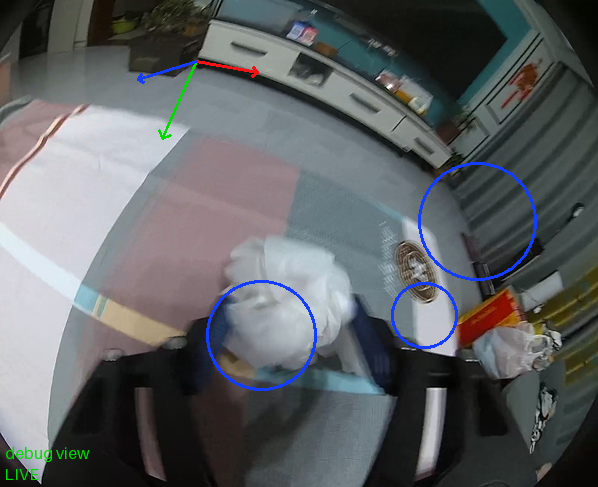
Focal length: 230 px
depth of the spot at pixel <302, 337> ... 9 centimeters.
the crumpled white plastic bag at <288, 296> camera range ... 9 centimeters.
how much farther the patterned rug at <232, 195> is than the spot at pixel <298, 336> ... 9 centimeters.
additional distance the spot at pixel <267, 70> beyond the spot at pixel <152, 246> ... 100 centimeters.
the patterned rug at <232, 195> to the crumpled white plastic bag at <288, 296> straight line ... 11 centimeters.
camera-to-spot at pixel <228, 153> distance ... 20 centimeters.
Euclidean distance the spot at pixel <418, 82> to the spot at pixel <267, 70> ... 116 centimeters.
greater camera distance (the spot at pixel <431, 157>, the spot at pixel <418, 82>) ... The spot at pixel <431, 157>.
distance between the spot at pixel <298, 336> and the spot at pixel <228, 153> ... 18 centimeters.
